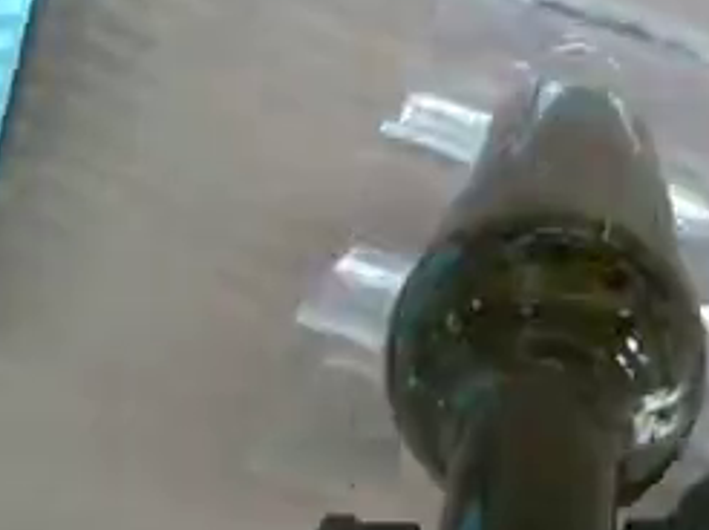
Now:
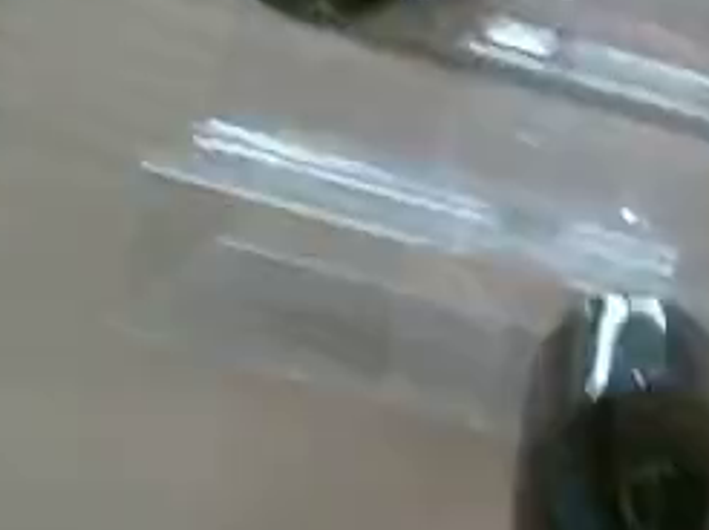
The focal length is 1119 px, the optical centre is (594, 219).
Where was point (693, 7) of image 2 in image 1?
out of view
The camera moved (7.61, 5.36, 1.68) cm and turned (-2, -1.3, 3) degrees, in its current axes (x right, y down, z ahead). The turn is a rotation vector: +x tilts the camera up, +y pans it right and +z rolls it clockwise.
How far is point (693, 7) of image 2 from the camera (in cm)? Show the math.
In image 1: out of view, so can't triangulate
Depth ≈ 59.4 cm
